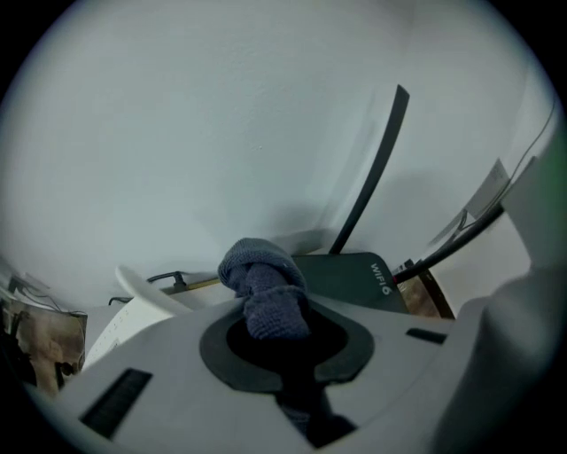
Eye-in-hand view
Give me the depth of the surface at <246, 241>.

approximately 0.10 m

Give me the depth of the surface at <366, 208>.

approximately 0.15 m

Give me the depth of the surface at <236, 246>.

approximately 0.09 m

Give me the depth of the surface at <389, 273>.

approximately 0.14 m

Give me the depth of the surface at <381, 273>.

approximately 0.14 m

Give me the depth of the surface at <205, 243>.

approximately 0.16 m

